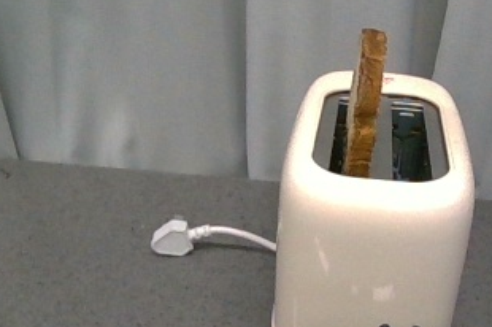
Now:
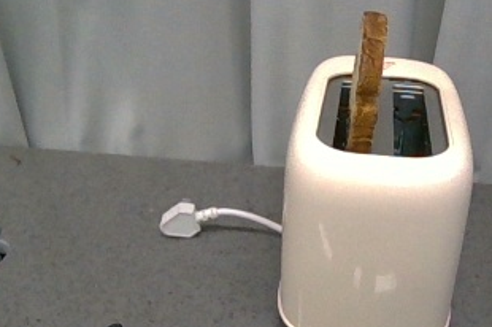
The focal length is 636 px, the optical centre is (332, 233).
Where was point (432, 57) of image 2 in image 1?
[432, 71]
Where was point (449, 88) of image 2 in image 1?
[450, 106]
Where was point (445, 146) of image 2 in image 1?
[445, 169]
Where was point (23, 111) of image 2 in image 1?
[12, 122]
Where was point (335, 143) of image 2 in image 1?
[332, 164]
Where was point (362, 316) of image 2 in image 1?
out of view
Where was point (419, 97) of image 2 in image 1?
[419, 115]
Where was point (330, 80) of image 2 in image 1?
[327, 97]
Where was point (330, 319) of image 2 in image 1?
out of view
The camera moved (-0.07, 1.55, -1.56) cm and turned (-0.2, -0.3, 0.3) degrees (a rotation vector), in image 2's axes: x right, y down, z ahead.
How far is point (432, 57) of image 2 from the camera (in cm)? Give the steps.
Match in image 1: (432, 71)
Lens distortion: small
Without the rotation = (432, 71) rotated by (0.2, 0.3, -0.3) degrees = (435, 68)
Shift in y = 68 - 57 = 11 px
Pixels from centre = 68 - 233 = -165 px
Depth = (focal length * move down - pixels from centre * move ahead) / shift = (636 * 1.55 - (-165) * (-1.56)) / 11 = (985.8 - 257.4) / 11 = 728.4 / 11 = 66.2 cm
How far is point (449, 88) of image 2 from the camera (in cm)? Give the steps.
Match in image 1: (450, 106)
Lens distortion: small
Without the rotation = (450, 106) rotated by (0.2, 0.3, -0.3) degrees = (453, 103)
Shift in y = 103 - 88 = 15 px
Pixels from centre = 103 - 233 = -130 px
Depth = (focal length * move down - pixels from centre * move ahead) / shift = (636 * 1.55 - (-130) * (-1.56)) / 15 = (985.8 - 202.8) / 15 = 783 / 15 = 52.2 cm
